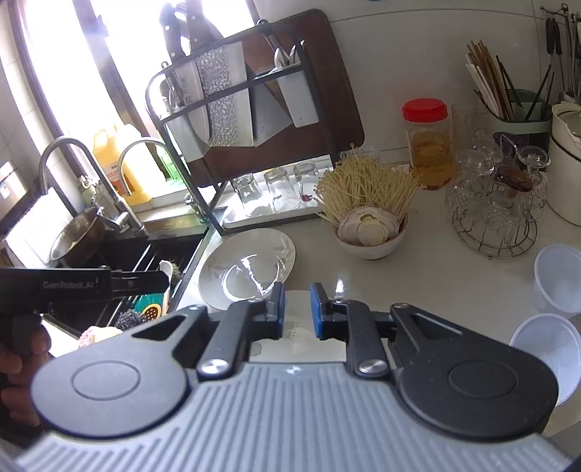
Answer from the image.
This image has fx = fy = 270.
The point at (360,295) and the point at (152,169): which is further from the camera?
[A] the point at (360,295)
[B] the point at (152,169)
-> [B]
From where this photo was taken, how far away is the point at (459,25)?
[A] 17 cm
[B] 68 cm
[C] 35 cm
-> [C]
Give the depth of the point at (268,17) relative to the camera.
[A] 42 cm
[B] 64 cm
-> [A]
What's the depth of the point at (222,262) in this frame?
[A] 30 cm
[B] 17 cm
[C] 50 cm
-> [C]
